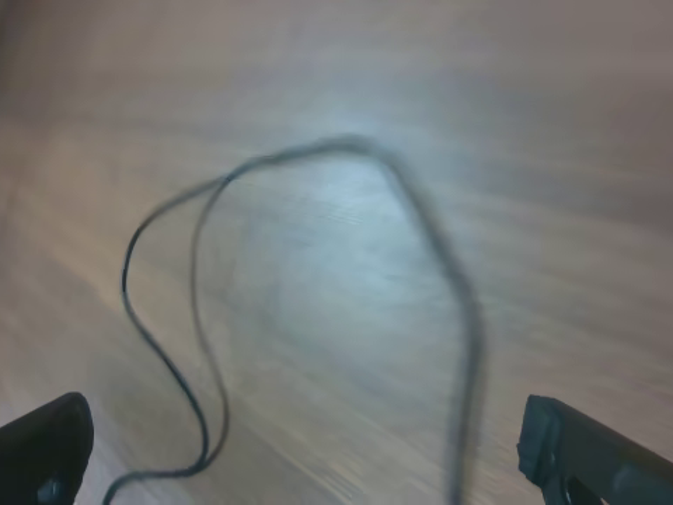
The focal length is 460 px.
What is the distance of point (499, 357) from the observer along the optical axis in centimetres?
18.3

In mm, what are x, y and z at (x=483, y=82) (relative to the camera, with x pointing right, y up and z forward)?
(66, 77, 207)

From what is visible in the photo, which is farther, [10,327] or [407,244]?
[10,327]

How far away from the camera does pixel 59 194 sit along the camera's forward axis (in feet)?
1.360

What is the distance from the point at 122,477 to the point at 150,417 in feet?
0.160

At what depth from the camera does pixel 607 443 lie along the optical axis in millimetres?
74

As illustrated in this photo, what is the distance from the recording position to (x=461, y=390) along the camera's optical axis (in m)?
0.188

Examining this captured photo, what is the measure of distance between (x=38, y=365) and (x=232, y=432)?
240 mm

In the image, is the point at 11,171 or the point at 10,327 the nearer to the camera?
the point at 10,327

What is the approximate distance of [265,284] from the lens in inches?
10.06

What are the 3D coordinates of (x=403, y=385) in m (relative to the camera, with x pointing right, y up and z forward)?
(0.029, -0.058, 0.202)

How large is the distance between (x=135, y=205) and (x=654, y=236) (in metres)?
0.320

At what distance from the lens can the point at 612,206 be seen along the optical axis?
171 millimetres

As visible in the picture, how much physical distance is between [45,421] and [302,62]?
244 mm

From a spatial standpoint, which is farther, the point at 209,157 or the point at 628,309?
the point at 209,157

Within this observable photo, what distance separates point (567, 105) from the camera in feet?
0.609

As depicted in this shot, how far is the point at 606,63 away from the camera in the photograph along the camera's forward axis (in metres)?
0.181
